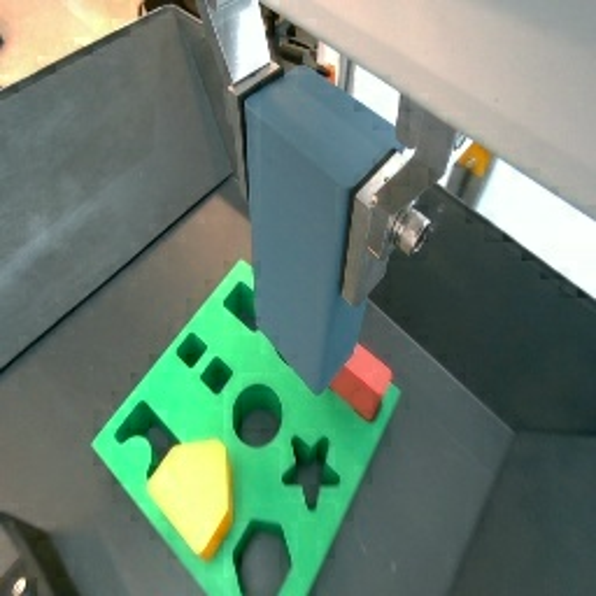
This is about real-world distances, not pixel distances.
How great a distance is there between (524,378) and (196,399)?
0.360m

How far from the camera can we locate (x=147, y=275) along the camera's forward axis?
20.24 inches

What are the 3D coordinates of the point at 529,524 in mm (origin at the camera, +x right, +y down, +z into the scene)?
(232, 166, 350)

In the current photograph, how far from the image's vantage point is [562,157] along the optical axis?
61 millimetres

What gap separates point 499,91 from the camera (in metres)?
0.064

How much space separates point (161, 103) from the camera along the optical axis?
21.47 inches

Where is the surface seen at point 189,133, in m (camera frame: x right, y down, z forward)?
(-0.159, -0.193, 0.566)

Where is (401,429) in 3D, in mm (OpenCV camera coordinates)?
(130, 116, 427)

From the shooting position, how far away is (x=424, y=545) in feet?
1.224

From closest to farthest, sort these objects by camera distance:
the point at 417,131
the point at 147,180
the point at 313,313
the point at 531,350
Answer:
the point at 417,131 → the point at 313,313 → the point at 531,350 → the point at 147,180

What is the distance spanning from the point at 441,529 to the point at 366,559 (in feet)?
0.276

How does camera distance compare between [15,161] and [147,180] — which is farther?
[147,180]

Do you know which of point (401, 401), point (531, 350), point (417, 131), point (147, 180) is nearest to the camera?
point (417, 131)

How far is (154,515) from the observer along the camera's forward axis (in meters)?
0.333

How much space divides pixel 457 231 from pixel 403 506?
0.232m

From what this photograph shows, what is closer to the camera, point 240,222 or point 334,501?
point 334,501

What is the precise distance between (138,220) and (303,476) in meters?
0.355

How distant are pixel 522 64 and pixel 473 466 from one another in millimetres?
424

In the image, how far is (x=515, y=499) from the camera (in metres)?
0.375

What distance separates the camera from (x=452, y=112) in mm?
71

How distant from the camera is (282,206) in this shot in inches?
5.28

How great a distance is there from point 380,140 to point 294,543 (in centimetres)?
29.5

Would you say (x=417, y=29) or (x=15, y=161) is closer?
(x=417, y=29)
